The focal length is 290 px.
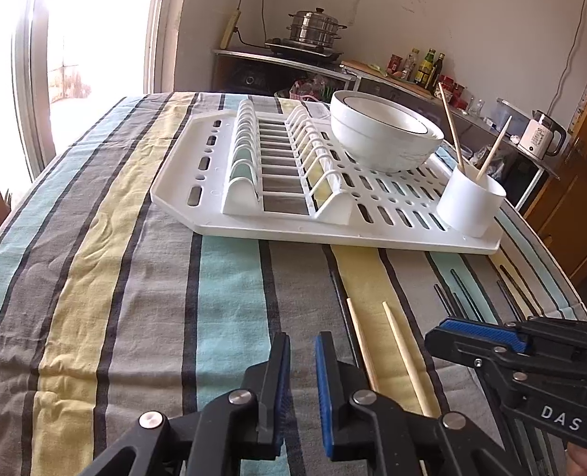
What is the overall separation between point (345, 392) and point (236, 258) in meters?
0.148

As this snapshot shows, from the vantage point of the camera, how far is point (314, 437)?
0.125 meters

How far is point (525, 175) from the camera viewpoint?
1211mm

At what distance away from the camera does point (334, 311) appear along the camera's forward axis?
19.1 centimetres

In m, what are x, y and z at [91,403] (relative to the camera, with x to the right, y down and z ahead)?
(-0.112, 0.085, 0.109)

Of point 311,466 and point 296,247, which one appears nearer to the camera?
point 311,466

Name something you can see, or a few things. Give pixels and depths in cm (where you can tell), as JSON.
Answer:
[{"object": "cup", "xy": [470, 204], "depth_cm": 26.8}, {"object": "counter", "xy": [72, 407]}, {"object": "striped cloth", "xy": [119, 290], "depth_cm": 16.8}, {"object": "white rack", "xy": [196, 199], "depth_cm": 23.8}, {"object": "bowls", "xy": [384, 143], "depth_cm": 30.8}]

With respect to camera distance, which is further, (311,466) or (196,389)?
(196,389)

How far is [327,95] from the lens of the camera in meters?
1.283

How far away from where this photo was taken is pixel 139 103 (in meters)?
0.437

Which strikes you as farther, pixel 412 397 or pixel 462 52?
pixel 462 52

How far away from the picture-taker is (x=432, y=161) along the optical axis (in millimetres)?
442

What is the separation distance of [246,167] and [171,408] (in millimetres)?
196

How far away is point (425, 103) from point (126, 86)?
1617 millimetres

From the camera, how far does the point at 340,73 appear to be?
1.146m

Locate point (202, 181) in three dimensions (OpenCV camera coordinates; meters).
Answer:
(-0.085, -0.054, 0.260)

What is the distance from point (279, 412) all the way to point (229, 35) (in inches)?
63.46

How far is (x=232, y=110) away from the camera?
41.9 centimetres
